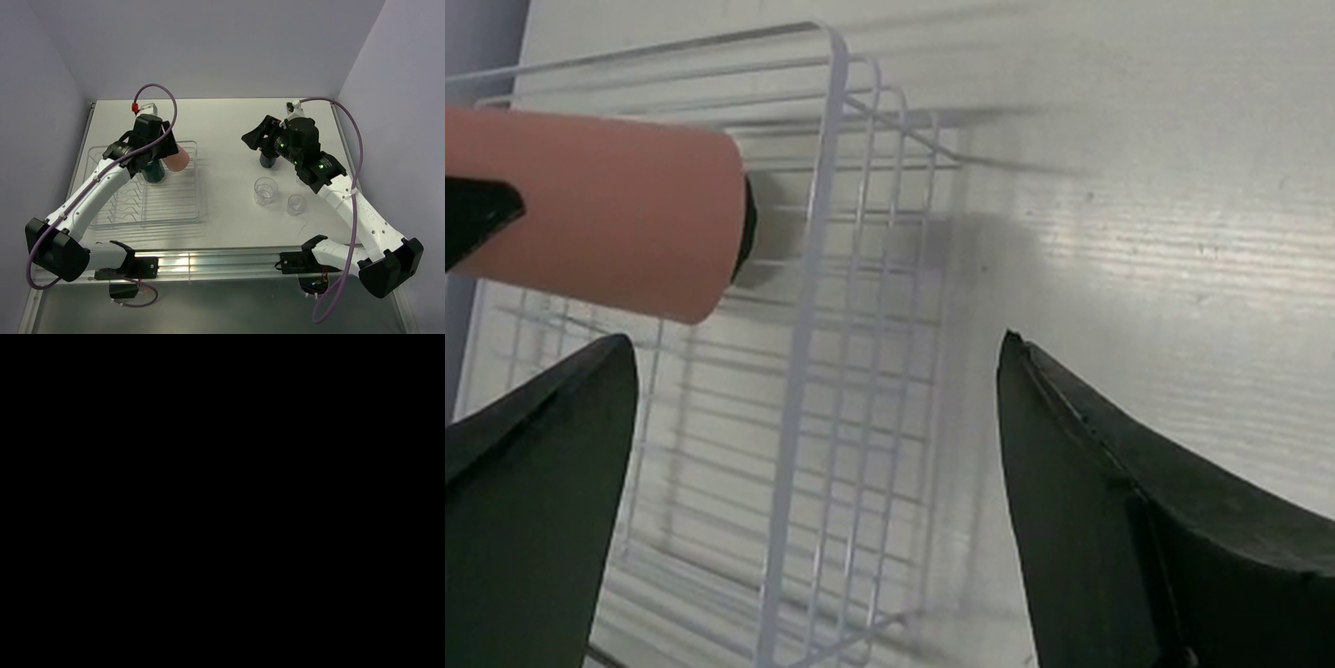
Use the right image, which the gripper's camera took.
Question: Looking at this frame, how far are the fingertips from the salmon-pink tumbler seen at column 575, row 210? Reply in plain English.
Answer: The gap is 23.2 centimeters.

